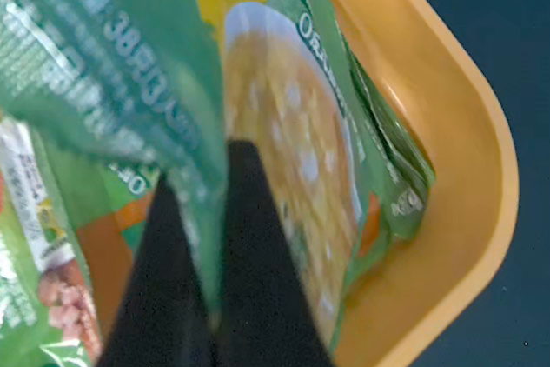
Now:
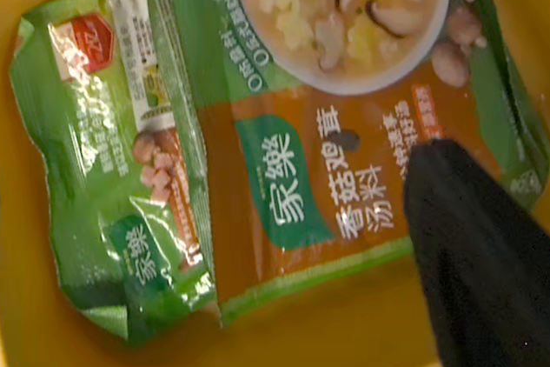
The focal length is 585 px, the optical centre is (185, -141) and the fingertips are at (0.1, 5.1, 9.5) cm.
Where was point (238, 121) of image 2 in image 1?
[125, 229]
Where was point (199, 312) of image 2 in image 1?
out of view
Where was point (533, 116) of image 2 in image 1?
[402, 134]
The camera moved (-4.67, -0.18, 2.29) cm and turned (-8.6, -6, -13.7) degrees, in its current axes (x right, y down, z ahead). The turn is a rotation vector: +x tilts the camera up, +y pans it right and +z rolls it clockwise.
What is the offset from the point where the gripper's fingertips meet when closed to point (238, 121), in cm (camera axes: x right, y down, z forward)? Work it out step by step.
Match in image 1: (125, 229)
Lens distortion: small
With the camera's turn undone = (125, 229) rotated by (8.6, 6, 13.7) degrees = (120, 98)
Shift in x = 120 - 238 = -118 px
Pixels from centre = 120 - 185 = -65 px
Depth = (focal length × move right - pixels from centre × move ahead) / shift = (585 × (-4.67) - (-65) × 2.29) / (-118) = (-2731.95 - (-148.85)) / (-118) = -2583.1 / (-118) = 21.9 cm
Right of the camera ≈ 2.0 cm
Down from the camera ≈ 9.1 cm
From the fingertips = (right, down, depth) - fingertips = (2.0, 9.1, 21.9) - (0.1, 5.1, 9.5) = (1.9, 4.0, 12.4) cm
If I closed now, would that point be between the fingertips? no
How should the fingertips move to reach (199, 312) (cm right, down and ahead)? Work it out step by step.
Match in image 1: out of view, so can't triangulate
Depth by eye ≈ 23.5 cm
Right of the camera ≈ 0.6 cm
Down from the camera ≈ 17.0 cm
From the fingertips = (right, down, depth) - fingertips = (0.6, 17.0, 23.5) - (0.1, 5.1, 9.5) = (0.5, 11.9, 14.0) cm
If I closed now, would that point be between the fingertips? no
